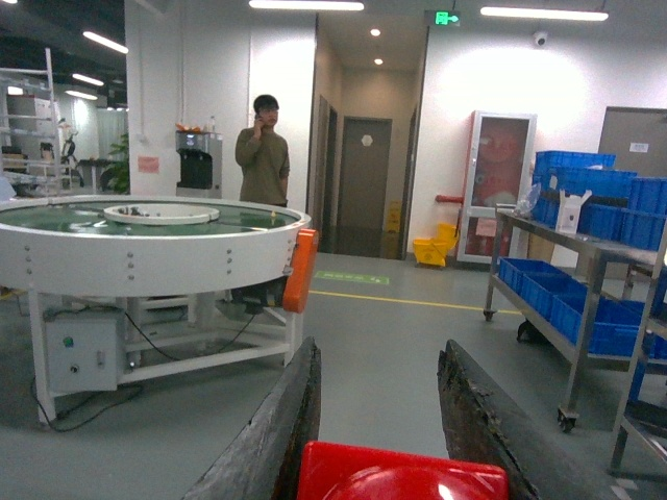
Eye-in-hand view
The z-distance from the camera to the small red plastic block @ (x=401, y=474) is 0.06 metres.
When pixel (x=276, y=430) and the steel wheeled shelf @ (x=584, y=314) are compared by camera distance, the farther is the steel wheeled shelf @ (x=584, y=314).
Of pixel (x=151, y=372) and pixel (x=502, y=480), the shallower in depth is pixel (x=502, y=480).
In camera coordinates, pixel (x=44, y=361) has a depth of 1.67 metres.
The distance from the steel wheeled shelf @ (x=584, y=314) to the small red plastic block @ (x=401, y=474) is 2.15 metres.
